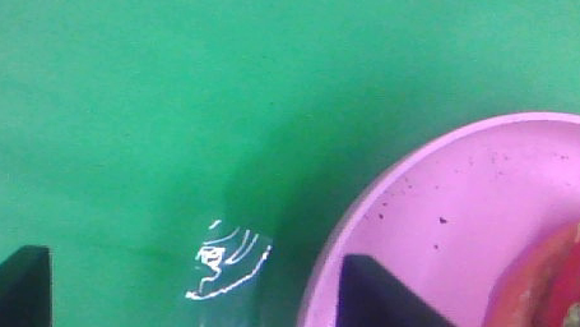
> Measured only along the gripper's pointing direction, how far away from the fingertips is the pink plate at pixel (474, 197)?
(a) 27.0 centimeters (b) 14.3 centimeters (c) 4.0 centimeters (d) 7.6 centimeters
b
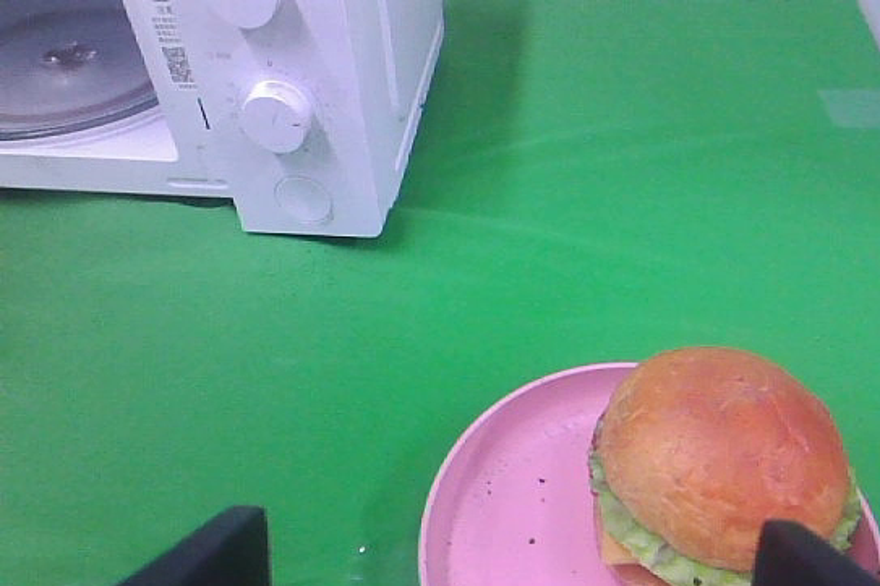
> Measured only along the gripper's pointing direction, how far away from the fingertips is the round button at pixel (300, 195)?
(a) 67.9 centimeters (b) 40.6 centimeters (c) 24.3 centimeters
b
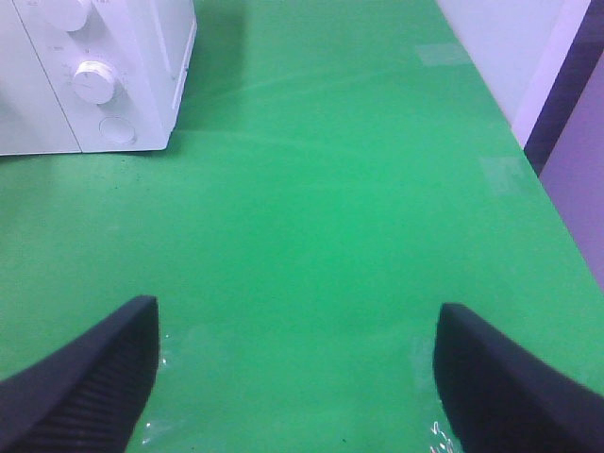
> Measured only along the gripper's pointing direction, how far away from the fingertips is the round white control at pixel (95, 80)?
(a) 34.7 centimeters (b) 59.8 centimeters
a
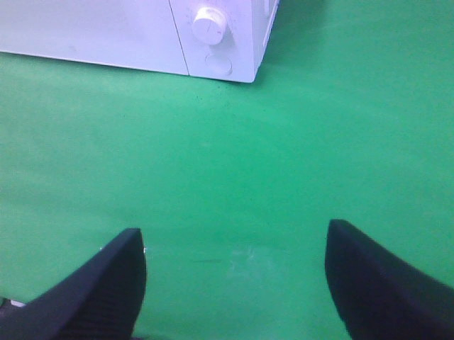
> Measured only along the gripper's pointing direction, how far away from the fingertips is the round button at pixel (218, 63)?
(a) 35.9 centimeters (b) 10.9 centimeters (c) 19.8 centimeters
a
